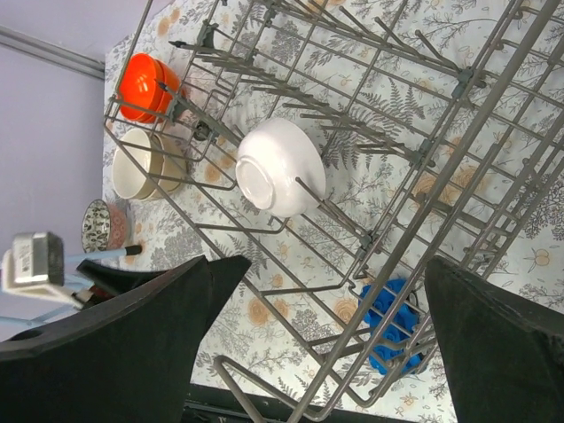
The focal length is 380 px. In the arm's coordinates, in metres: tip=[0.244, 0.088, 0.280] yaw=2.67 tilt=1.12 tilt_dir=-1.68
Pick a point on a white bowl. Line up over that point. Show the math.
White bowl: at (278, 152)
Going straight down, the gripper lands at: (486, 260)
Error right in the image ≈ -0.160 m
Error up in the image ≈ 0.106 m
Image right, in the arm's axes = (cos(yaw), sin(yaw)) = (cos(2.67), sin(2.67)) = (-0.891, 0.454)
Image up, in the arm's axes = (-sin(yaw), cos(yaw)) = (-0.454, -0.891)
Move = error right × image right + error up × image up = -0.160 × (-0.891, 0.454) + 0.106 × (-0.454, -0.891) = (0.094, -0.167) m
New position = tip + move = (0.244, 0.088) + (0.094, -0.167) = (0.338, -0.079) m
Distance to move = √(0.094² + (-0.167)²) = 0.192 m
Lined up before moving (within 0.02 m)? 0.192 ≥ 0.02, so no
